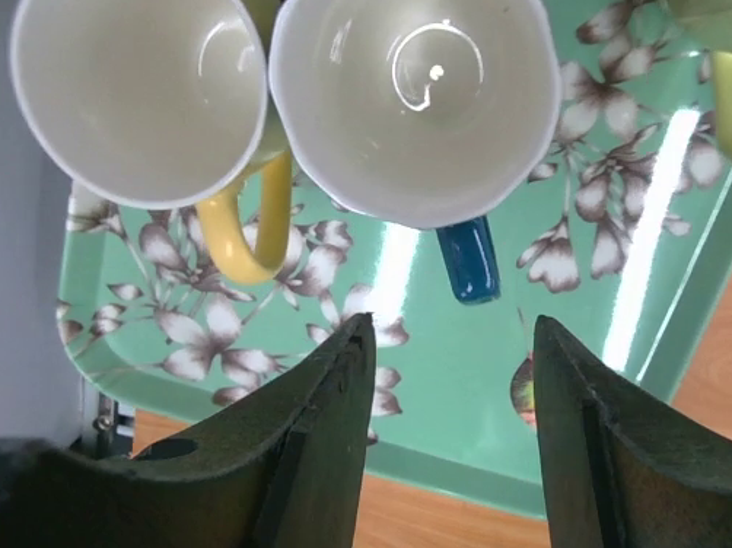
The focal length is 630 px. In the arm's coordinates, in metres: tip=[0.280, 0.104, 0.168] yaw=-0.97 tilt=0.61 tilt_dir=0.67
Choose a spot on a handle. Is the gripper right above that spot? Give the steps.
Handle: pixel (467, 245)
Spot straight below the gripper: (461, 252)
Offset right in the picture ≈ 0.002 m
Offset up in the picture ≈ 0.002 m
Picture right, in the arm's axes = (cos(yaw), sin(yaw)) = (cos(-0.97), sin(-0.97)) = (0.565, -0.825)
Picture up, in the arm's axes = (-sin(yaw), cos(yaw)) = (0.825, 0.565)
Move = offset right × picture right + offset up × picture up = 0.002 × (0.565, -0.825) + 0.002 × (0.825, 0.565) = (0.003, -0.001) m
Goal = tip + move = (0.280, 0.104) + (0.003, -0.001) = (0.283, 0.103) m
Length of the move = √(0.003² + (-0.001)²) = 0.003 m
Lined up (within 0.02 m)? 0.003 < 0.02, so yes
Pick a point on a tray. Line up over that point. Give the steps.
Tray: pixel (621, 226)
Spot straight below the gripper: (461, 252)
Offset right in the picture ≈ 0.074 m
Offset up in the picture ≈ -0.014 m, after correcting for the viewing angle (in raw pixels, the point is above the landing spot)
Picture right, in the arm's axes = (cos(yaw), sin(yaw)) = (cos(-0.97), sin(-0.97)) = (0.565, -0.825)
Picture up, in the arm's axes = (-sin(yaw), cos(yaw)) = (0.825, 0.565)
Move = offset right × picture right + offset up × picture up = 0.074 × (0.565, -0.825) + (-0.014) × (0.825, 0.565) = (0.030, -0.069) m
Goal = tip + move = (0.280, 0.104) + (0.030, -0.069) = (0.310, 0.035) m
Length of the move = √(0.030² + (-0.069)²) = 0.075 m
Lined up to begin with (within 0.02 m)? 0.075 ≥ 0.02, so no
